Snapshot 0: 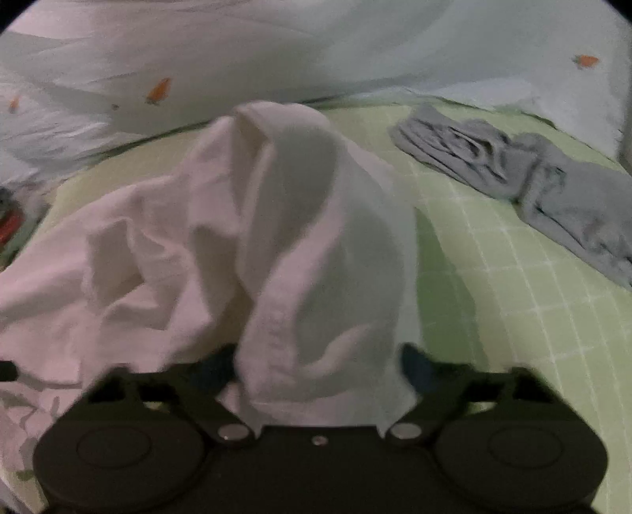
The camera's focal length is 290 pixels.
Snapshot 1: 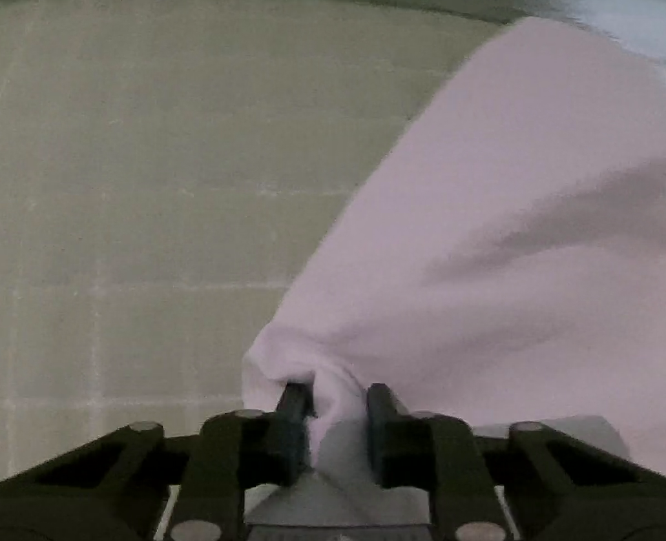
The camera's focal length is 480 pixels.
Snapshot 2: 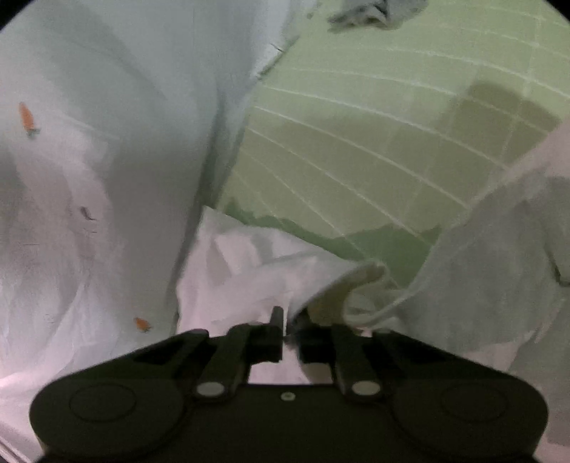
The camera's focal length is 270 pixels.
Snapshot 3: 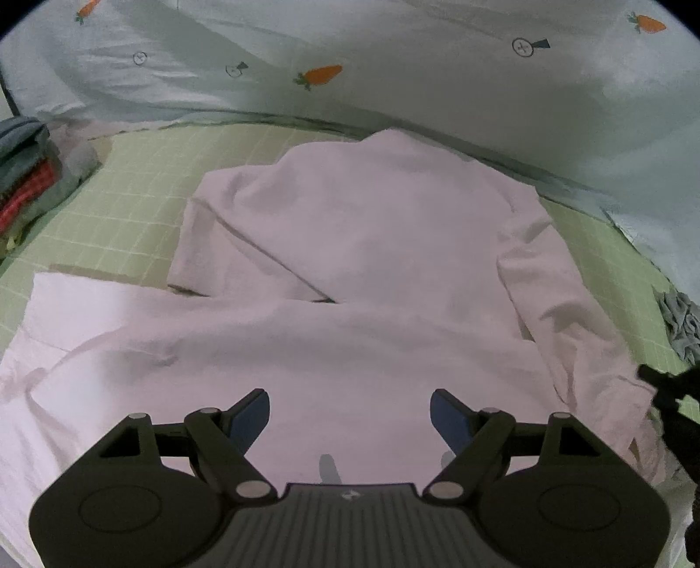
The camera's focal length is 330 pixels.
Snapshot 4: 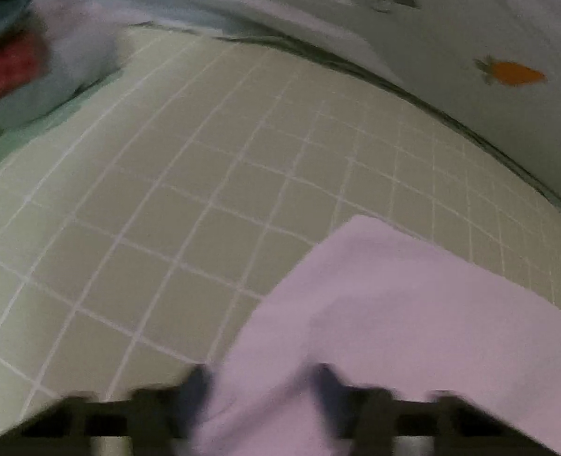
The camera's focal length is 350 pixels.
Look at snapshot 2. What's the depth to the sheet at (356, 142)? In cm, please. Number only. 18.6
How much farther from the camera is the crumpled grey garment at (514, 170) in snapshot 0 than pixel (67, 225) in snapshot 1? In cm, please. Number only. 5.7
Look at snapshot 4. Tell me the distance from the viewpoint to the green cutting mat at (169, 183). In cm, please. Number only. 20.1
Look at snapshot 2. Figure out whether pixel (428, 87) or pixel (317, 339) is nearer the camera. pixel (317, 339)
